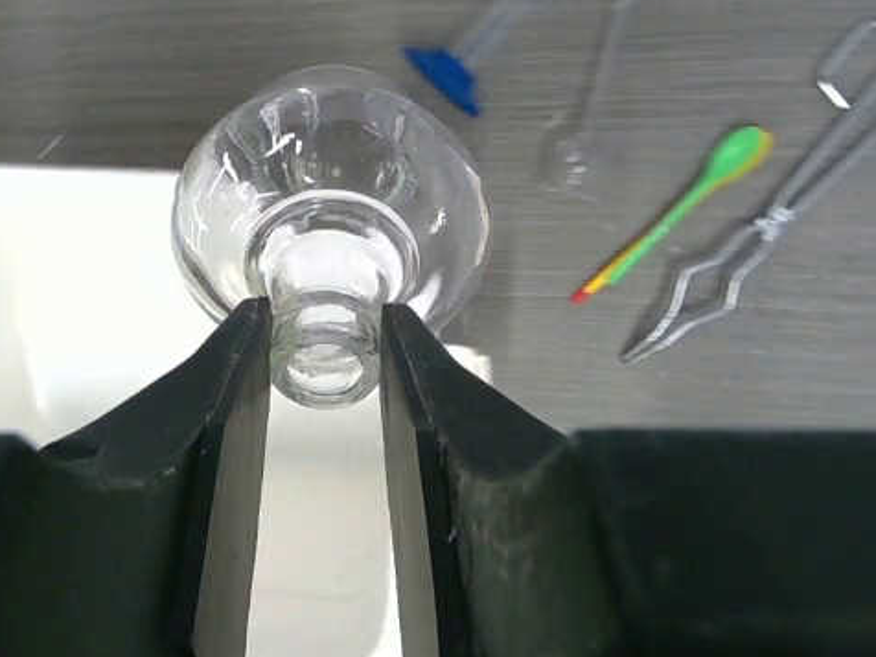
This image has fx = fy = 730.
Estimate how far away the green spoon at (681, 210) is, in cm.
40.7
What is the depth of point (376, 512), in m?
0.496
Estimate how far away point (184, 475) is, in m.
0.063
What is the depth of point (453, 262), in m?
0.177
